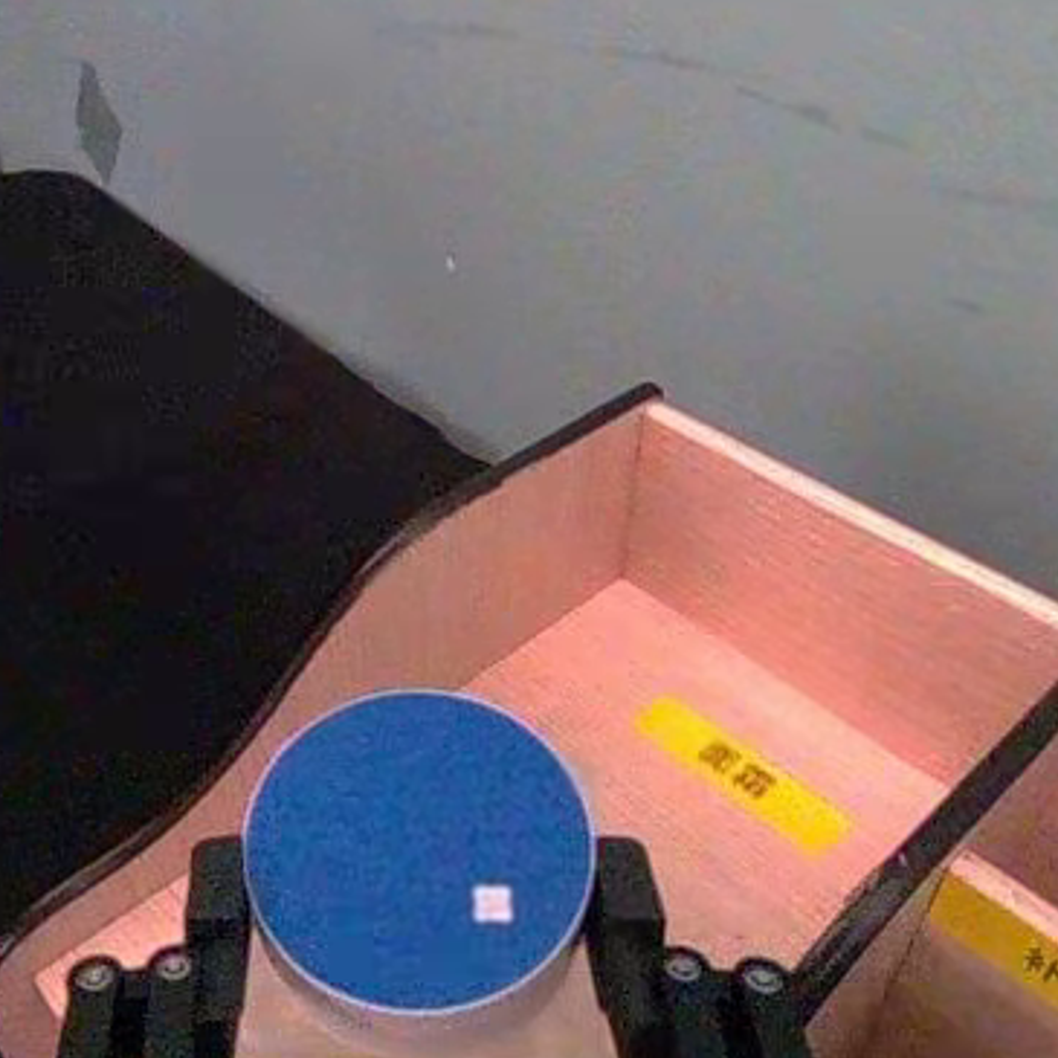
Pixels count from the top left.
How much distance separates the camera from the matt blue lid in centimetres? around 14.8 cm
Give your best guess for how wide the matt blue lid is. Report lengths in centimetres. around 4.5 cm
